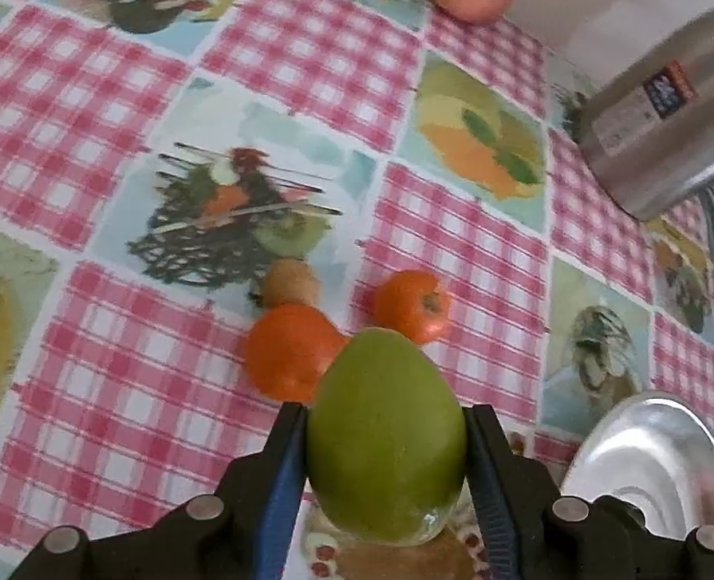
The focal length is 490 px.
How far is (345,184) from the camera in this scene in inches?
10.03

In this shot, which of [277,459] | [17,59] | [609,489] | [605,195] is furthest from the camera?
[605,195]

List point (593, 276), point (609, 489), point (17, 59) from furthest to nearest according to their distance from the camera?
point (593, 276)
point (609, 489)
point (17, 59)

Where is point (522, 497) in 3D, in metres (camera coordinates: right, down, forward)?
(0.029, 0.037, 0.077)

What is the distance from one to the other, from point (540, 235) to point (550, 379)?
96 millimetres

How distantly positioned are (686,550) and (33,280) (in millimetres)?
226

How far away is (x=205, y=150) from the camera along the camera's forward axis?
22.7 centimetres

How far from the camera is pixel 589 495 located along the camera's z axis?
25.2cm

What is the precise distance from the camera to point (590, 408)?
277 millimetres

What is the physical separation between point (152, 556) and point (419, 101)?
295mm

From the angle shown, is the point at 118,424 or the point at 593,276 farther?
the point at 593,276

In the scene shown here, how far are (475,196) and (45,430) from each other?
0.262 metres

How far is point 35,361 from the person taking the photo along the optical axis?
0.537 feet

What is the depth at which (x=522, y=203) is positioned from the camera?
0.309m

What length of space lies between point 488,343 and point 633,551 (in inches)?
7.76

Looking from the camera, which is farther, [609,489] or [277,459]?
[609,489]

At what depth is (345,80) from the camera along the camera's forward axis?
0.912 feet

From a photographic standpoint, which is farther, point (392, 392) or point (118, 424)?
point (118, 424)

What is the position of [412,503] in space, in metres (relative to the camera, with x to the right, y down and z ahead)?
(0.011, 0.044, 0.094)

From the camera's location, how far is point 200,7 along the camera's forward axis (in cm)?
25.3

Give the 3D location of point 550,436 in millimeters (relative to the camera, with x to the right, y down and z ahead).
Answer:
(110, 85, 256)

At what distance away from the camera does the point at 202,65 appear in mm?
241

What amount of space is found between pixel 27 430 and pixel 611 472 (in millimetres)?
316
